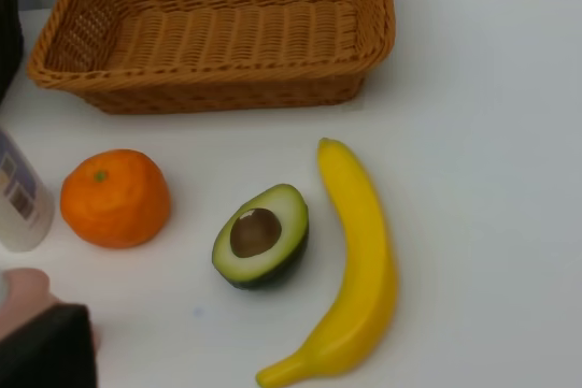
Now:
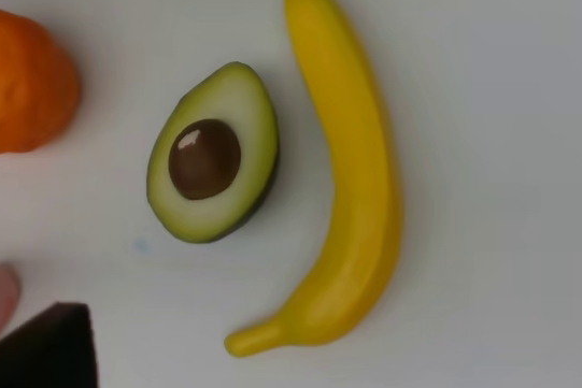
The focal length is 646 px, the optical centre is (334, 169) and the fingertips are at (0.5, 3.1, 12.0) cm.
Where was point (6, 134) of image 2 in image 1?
[121, 217]
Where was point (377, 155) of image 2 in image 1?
[378, 226]
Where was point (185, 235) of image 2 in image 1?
[235, 279]
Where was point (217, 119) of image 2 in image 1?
[267, 209]
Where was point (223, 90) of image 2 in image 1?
[272, 197]
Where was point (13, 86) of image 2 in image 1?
[133, 186]
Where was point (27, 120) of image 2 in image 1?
[137, 211]
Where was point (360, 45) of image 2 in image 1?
[369, 172]
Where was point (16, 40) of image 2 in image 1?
[141, 161]
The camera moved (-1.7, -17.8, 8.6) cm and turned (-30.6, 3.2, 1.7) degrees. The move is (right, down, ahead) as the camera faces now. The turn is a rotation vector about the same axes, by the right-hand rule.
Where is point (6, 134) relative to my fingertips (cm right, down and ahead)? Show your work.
Match in image 1: (121, 217)
Lens distortion: small
With the camera's turn undone = (121, 217) rotated by (30.6, -3.2, -1.7) degrees = (49, -146)
Parallax in y = -146 - 134 = -280 px
Pixels from centre = -146 - 169 = -315 px
Depth = (focal length * move down - pixels from centre * move ahead) / parallax = (646 * (-17.8) - (-315) * 8.6) / (-280) = (-11498.8 - (-2709)) / (-280) = -8789.8 / (-280) = 31.4 cm
Right of the camera ≈ -15.7 cm
Down from the camera ≈ -1.6 cm
Offset = (right, down, depth) - fingertips = (-15.7, -1.6, 31.4) - (0.5, 3.1, 12.0) = (-16.2, -4.7, 19.4) cm
Would closing now pinch that exact spot? no
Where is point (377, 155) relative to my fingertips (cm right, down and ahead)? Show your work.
Match in image 1: (378, 226)
Lens distortion: small
With the camera's turn undone = (378, 226) rotated by (30.6, -3.2, -1.7) degrees = (340, -141)
Parallax in y = -141 - 155 = -296 px
Pixels from centre = -141 - 169 = -310 px
Depth = (focal length * move down - pixels from centre * move ahead) / parallax = (646 * (-17.8) - (-310) * 8.6) / (-296) = (-11498.8 - (-2666)) / (-296) = -8832.8 / (-296) = 29.8 cm
Right of the camera = (x - centre x) * depth / focal length = (377 - 334) * 29.8 / 646 = 2.0 cm
Down from the camera = (y - centre y) * depth / focal length = (155 - 169) * 29.8 / 646 = -0.6 cm
Offset = (right, down, depth) - fingertips = (2.0, -0.6, 29.8) - (0.5, 3.1, 12.0) = (1.5, -3.7, 17.8) cm
Would closing now pinch that exact spot? no
